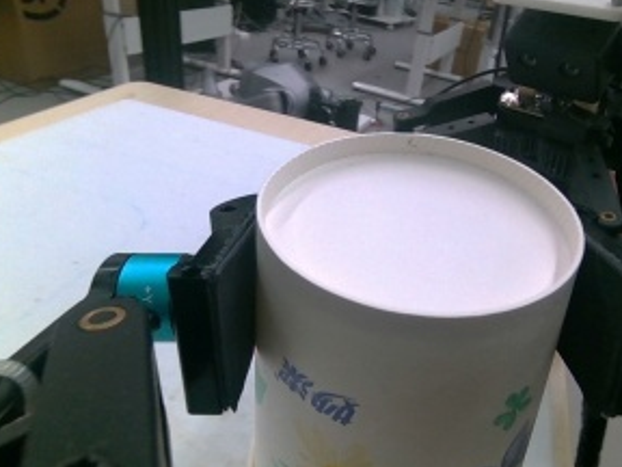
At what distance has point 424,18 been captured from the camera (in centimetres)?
238.9

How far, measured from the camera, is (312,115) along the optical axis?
6.414 feet

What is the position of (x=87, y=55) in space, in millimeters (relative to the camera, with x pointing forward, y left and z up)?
(2403, 1095, 883)

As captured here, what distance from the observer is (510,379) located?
75 mm

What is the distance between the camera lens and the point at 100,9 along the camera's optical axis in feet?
7.76

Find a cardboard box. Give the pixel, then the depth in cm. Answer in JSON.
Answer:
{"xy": [31, 9], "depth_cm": 213.3}

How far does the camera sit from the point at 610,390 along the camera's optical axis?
0.07 meters

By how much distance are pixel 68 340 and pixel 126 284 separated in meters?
0.02

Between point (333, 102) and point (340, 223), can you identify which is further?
point (333, 102)

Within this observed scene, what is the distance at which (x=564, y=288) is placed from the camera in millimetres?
72

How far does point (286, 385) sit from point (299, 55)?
326.0cm

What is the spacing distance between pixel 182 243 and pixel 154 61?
114.3cm

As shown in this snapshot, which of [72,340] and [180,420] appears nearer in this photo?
[72,340]

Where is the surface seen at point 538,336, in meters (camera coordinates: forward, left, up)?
(0.073, -0.037, -0.017)

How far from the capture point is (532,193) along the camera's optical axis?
0.09 meters

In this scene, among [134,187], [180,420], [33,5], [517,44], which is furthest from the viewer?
[33,5]

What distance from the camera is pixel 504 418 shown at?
0.258ft

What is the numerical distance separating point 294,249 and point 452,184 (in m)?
0.04
